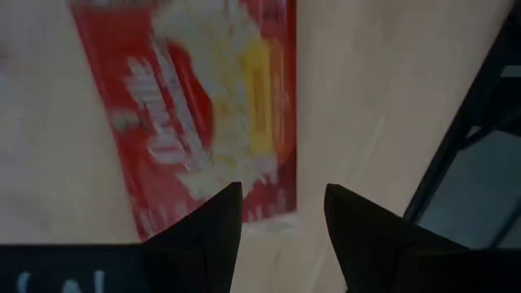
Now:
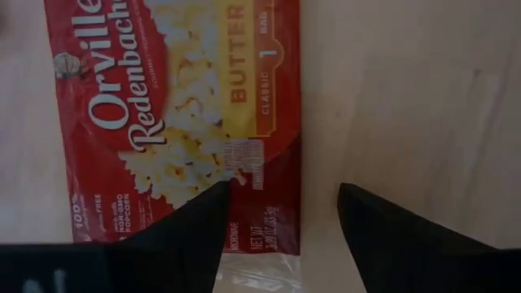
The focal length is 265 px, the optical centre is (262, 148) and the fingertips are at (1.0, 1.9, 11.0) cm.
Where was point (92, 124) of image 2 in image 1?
[152, 158]
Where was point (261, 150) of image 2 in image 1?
[275, 159]
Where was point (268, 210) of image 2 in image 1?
[279, 192]
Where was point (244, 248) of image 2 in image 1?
[265, 216]
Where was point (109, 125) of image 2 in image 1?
[168, 161]
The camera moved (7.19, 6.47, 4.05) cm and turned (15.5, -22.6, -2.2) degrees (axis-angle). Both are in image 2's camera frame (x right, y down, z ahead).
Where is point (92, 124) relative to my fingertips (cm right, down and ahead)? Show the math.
Same point in image 1: (152, 158)
Lens distortion: small
Without the rotation = (152, 158) rotated by (-15.5, 22.6, 2.2) degrees = (259, 227)
Shift in x = 259 - 92 = 167 px
Pixels from centre = 259 - 262 = -3 px
Depth = (focal length * move right - pixels from centre * move ahead) / shift = (265 * 7.19 - (-3) * 4.05) / 167 = (1905.35 - (-12.15)) / 167 = 1917.5 / 167 = 11.5 cm
Right of the camera = (x - centre x) * depth / focal length = (92 - 262) * 11.5 / 265 = -7.4 cm
Down from the camera = (y - centre y) * depth / focal length = (124 - 148) * 11.5 / 265 = -1.0 cm
From the fingertips = (right, down, depth) - fingertips = (-7.4, -1.0, 11.5) - (1.0, 1.9, 11.0) = (-8.4, -2.9, 0.5) cm
Would the fingertips close on that exact spot? no
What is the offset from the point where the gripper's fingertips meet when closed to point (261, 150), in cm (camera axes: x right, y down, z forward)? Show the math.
Same point in image 1: (275, 159)
Lens distortion: small
Without the rotation = (275, 159) rotated by (-15.5, 22.6, 2.2) degrees = (390, 243)
Shift in x = 390 - 261 = 129 px
Pixels from centre = 390 - 262 = 128 px
Depth = (focal length * move right - pixels from centre * move ahead) / shift = (265 * 7.19 - 128 * 4.05) / 129 = (1905.35 - 518.4) / 129 = 1386.95 / 129 = 10.8 cm
Right of the camera = (x - centre x) * depth / focal length = (261 - 262) * 10.8 / 265 = 0.0 cm
Down from the camera = (y - centre y) * depth / focal length = (150 - 148) * 10.8 / 265 = 0.1 cm
From the fingertips = (right, down, depth) - fingertips = (0.0, 0.1, 10.8) - (1.0, 1.9, 11.0) = (-1.0, -1.8, -0.2) cm
Would the fingertips close on that exact spot? maybe
